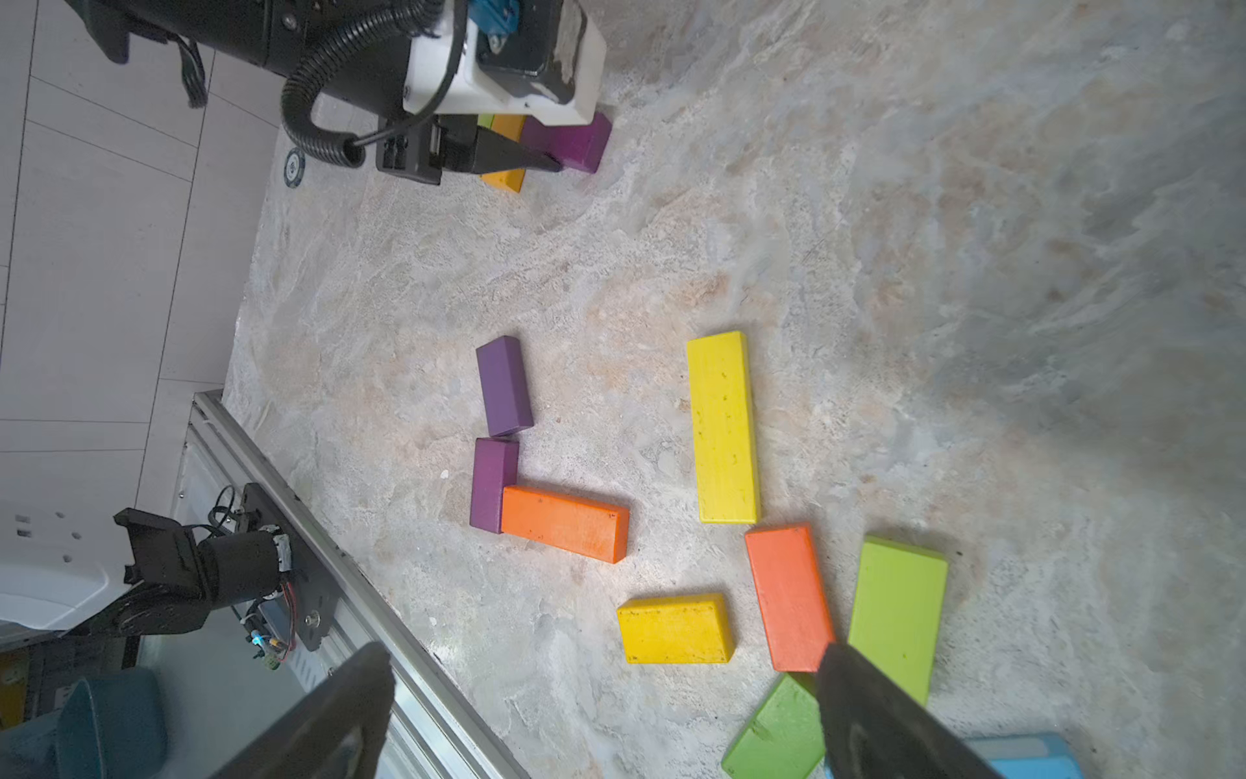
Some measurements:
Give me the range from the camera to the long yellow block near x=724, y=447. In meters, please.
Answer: Roughly 0.224 m from the viewpoint.
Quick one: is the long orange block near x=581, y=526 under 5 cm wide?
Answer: Yep
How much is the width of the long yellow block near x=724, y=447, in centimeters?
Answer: About 3.0 cm, judging by the image.
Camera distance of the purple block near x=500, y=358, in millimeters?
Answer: The camera is 306 mm from the purple block near x=500, y=358.
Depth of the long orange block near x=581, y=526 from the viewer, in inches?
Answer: Estimated at 10.5 in.
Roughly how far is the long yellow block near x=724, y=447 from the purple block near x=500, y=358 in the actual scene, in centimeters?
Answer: 16.6 cm or so.
